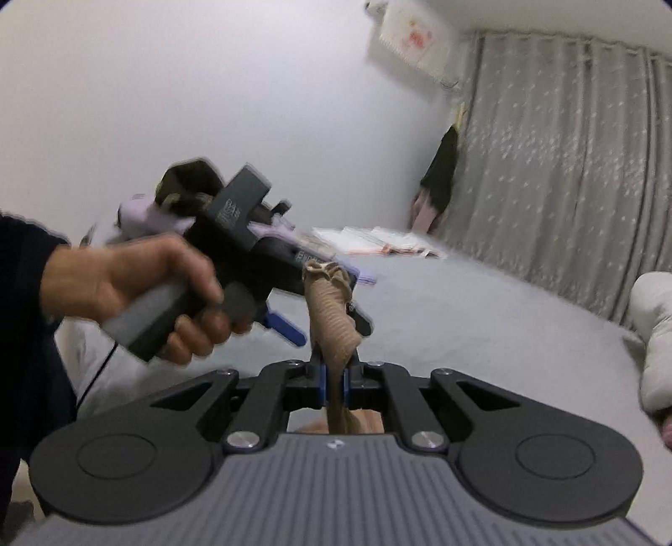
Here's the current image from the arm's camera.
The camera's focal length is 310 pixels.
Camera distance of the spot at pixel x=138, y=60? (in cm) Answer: 112.2 cm
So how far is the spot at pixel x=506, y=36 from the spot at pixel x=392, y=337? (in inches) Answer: 128.5 in
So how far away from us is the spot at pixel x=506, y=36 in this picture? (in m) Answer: 2.060 m
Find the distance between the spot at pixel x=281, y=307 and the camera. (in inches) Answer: 22.2 in
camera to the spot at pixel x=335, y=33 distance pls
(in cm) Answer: 171.1 cm
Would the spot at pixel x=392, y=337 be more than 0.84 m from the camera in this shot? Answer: no
